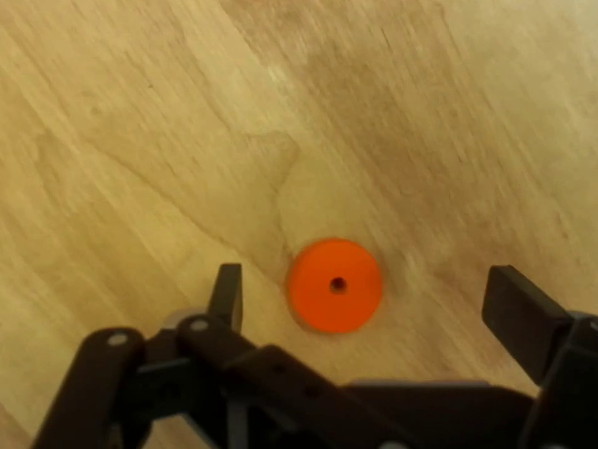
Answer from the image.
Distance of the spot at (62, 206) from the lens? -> 16.1 cm, roughly.
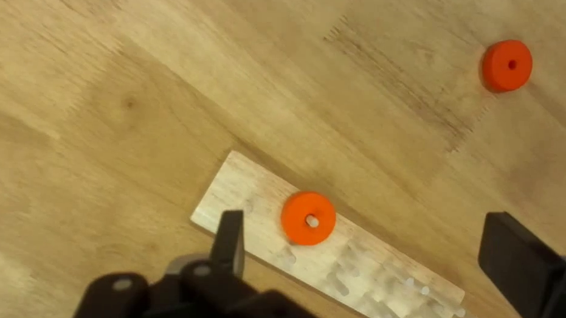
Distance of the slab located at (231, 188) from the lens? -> 28.9 cm, roughly.
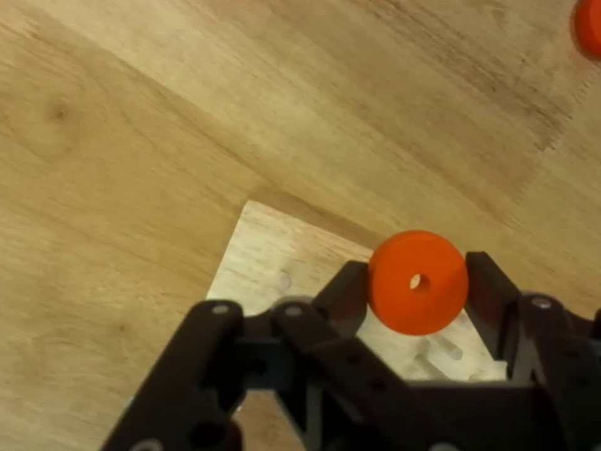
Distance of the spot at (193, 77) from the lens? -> 20.0 cm, roughly.
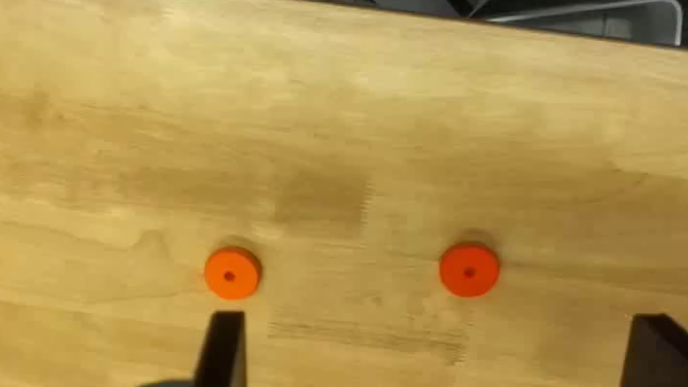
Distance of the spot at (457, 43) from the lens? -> 41.7 cm, roughly.
